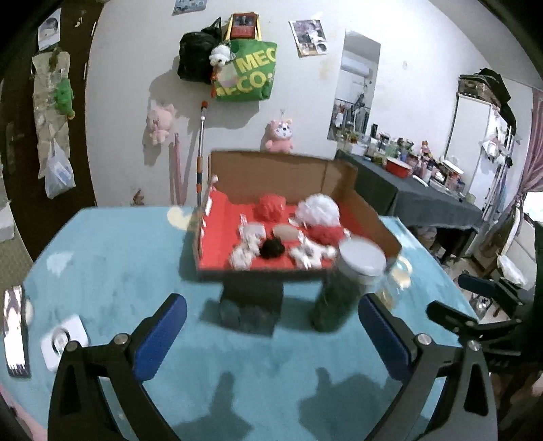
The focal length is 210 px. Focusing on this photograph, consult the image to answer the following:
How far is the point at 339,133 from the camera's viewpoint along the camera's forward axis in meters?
1.24

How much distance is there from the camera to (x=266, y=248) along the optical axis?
34.5cm

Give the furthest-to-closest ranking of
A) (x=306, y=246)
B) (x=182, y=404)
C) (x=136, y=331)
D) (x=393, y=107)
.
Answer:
(x=393, y=107)
(x=306, y=246)
(x=182, y=404)
(x=136, y=331)

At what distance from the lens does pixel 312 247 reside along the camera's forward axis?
15.60 inches

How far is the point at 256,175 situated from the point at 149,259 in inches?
11.66

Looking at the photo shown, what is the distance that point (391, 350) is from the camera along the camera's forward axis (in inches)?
2.56

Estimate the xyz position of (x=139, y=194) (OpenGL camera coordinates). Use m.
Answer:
(-0.943, 0.293, -1.253)

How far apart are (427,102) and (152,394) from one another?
6.994ft

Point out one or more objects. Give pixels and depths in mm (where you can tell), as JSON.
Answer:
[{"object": "cardboard box", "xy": [281, 163], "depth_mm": 463}, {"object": "white pouf", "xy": [319, 209], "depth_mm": 432}, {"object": "white socket", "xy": [64, 339]}, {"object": "black phone", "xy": [16, 333]}, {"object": "black scrunchie", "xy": [272, 248], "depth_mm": 342}, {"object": "red pouf", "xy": [270, 208], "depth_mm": 427}]

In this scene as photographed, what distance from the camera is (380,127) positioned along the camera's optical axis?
1228 millimetres

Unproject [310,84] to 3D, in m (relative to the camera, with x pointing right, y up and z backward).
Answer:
(0.238, 0.932, -1.023)

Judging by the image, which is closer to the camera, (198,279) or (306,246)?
(198,279)

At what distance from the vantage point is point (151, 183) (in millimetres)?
1240

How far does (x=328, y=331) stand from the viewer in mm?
248

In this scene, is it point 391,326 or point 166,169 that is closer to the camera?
point 391,326

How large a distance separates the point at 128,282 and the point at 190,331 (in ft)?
0.46

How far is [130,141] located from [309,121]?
118.0cm

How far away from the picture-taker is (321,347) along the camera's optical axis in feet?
0.77
